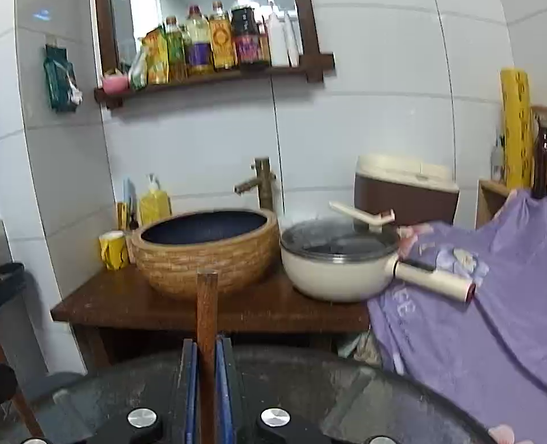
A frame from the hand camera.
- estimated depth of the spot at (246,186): 100.6 centimetres
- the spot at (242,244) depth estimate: 77.2 centimetres
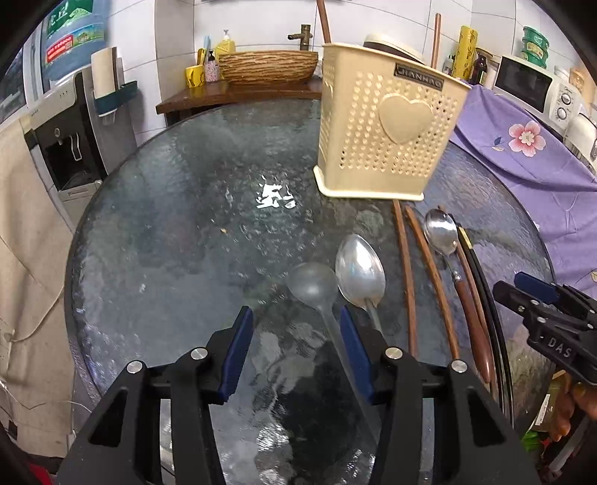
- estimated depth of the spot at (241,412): 10.9 centimetres
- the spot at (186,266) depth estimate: 17.4 centimetres
